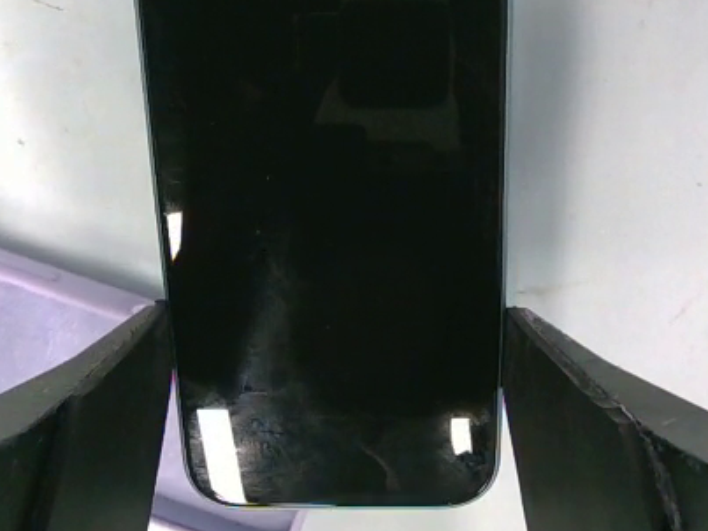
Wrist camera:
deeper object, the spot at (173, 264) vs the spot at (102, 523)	spot at (173, 264)
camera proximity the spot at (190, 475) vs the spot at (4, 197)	spot at (190, 475)
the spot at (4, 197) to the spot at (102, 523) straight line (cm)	11.7
